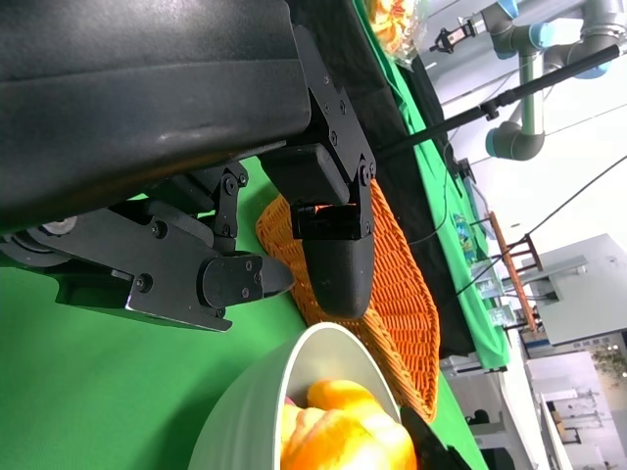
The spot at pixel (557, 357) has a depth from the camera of 5136 mm.
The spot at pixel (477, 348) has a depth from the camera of 975 mm.
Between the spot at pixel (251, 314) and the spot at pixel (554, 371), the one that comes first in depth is the spot at pixel (251, 314).
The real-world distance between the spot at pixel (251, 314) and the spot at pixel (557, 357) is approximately 6029 mm.
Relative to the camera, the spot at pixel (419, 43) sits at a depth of 907 mm.
